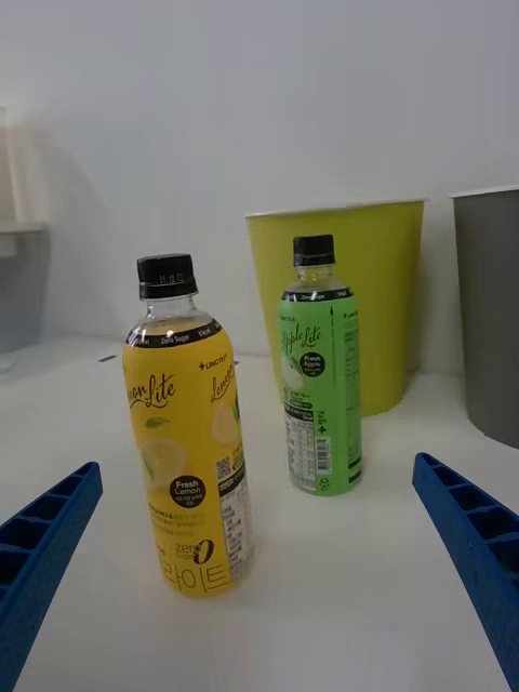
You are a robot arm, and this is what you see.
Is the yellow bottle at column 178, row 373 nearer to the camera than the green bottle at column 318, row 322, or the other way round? That's the yellow bottle.
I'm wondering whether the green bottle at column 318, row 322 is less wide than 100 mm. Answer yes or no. yes
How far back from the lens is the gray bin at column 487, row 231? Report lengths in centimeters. Around 35 cm.
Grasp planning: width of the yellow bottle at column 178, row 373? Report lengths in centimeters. About 6 cm.
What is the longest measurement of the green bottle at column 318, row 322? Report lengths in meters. Looks like 0.20 m.
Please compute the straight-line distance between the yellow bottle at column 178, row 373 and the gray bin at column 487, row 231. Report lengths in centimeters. Somewhere around 28 cm.
